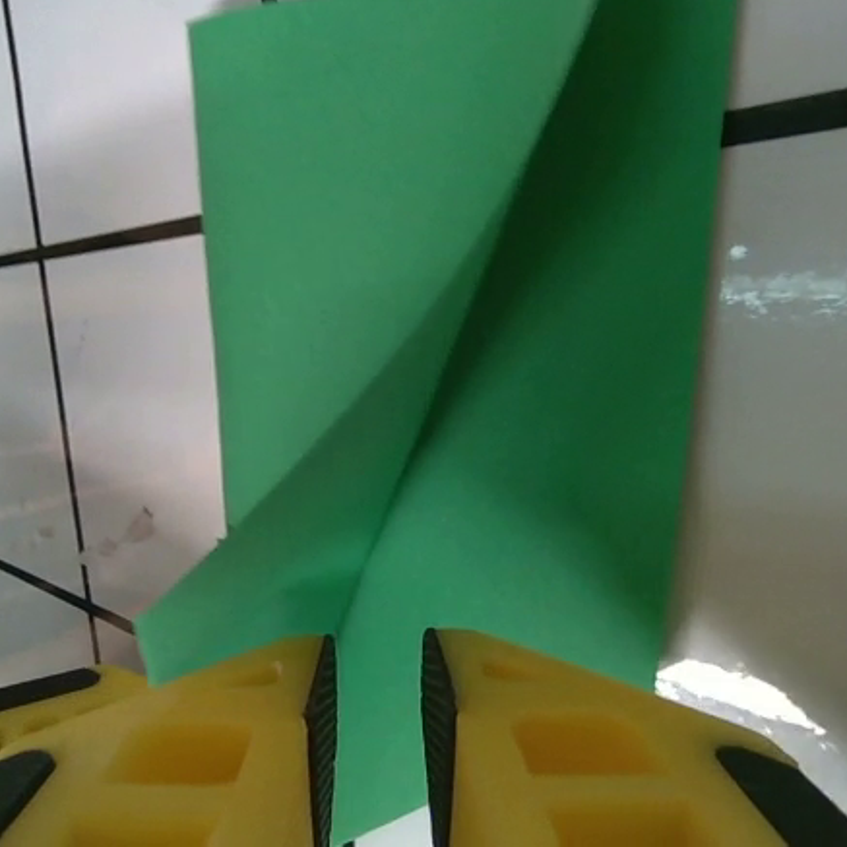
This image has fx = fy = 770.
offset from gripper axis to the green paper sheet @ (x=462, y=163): right 1.2 cm, up 5.2 cm
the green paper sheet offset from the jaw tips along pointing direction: 4.4 cm
